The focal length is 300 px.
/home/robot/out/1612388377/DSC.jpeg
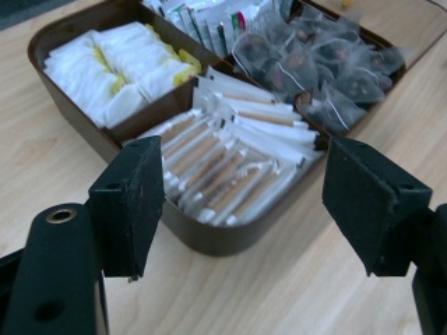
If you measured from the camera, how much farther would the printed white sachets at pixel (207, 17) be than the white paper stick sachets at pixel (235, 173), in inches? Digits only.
3.0
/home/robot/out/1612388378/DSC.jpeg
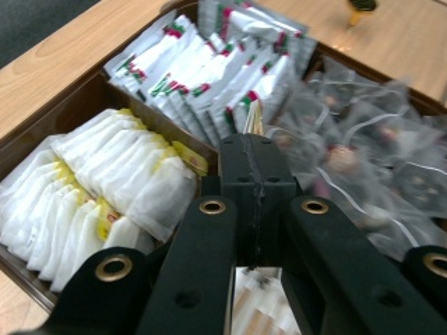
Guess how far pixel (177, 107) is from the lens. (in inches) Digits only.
8.5
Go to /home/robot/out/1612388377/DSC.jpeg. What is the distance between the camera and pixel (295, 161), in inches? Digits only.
8.6
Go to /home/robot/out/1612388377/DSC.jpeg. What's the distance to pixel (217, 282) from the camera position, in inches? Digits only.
8.6
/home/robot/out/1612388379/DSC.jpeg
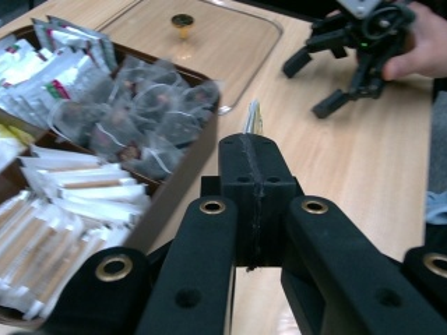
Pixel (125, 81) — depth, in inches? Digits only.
11.9
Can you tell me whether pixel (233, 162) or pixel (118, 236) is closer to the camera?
pixel (233, 162)
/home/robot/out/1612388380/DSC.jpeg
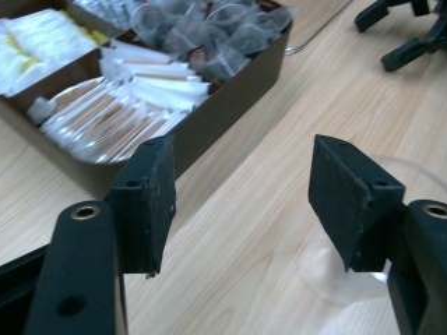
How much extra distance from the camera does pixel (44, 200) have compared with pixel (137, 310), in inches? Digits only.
1.7
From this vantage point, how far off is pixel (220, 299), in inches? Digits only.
8.1
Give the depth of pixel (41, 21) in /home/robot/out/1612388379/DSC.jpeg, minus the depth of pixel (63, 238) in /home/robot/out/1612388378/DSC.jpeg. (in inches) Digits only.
5.5
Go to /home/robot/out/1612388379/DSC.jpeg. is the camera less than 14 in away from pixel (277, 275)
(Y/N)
Y
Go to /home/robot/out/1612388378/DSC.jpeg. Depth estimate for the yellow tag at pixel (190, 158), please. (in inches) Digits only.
8.9
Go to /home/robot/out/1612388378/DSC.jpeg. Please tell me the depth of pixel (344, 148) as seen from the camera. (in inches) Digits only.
7.7
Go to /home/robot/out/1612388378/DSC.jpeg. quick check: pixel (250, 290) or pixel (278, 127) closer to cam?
pixel (250, 290)
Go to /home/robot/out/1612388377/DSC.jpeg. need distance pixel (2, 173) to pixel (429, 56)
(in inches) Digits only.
18.9
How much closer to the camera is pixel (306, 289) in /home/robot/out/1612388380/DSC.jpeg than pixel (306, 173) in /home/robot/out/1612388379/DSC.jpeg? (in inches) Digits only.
4.3
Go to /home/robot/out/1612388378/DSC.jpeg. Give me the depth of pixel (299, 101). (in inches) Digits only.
8.5
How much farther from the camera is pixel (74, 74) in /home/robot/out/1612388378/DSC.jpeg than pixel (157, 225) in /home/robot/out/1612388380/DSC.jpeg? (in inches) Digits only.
8.2
